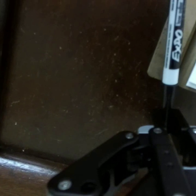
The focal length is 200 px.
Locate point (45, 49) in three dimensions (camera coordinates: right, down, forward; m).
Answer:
(-0.042, -0.039, 0.172)

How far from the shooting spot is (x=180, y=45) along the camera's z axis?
0.13 metres

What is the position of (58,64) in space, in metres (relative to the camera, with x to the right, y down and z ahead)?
(-0.032, -0.028, 0.174)

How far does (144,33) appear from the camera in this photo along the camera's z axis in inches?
6.19

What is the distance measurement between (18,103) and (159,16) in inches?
5.56

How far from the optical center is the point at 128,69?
16.7 cm

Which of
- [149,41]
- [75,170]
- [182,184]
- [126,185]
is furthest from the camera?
[149,41]

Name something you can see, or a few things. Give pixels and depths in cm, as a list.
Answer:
- black marker (174, 46): 12.7 cm

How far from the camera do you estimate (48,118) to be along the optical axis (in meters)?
0.19

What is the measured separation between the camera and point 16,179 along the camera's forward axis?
19.0cm

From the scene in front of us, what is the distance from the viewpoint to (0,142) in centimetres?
20.3

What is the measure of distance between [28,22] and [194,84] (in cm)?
13.8

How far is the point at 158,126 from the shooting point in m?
0.13

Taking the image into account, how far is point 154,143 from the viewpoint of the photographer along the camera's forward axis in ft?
0.34

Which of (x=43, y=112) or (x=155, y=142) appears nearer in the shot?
(x=155, y=142)

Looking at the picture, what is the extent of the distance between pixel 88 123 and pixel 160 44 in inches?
3.67

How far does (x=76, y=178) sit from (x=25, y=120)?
119 millimetres

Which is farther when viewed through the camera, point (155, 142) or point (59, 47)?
point (59, 47)
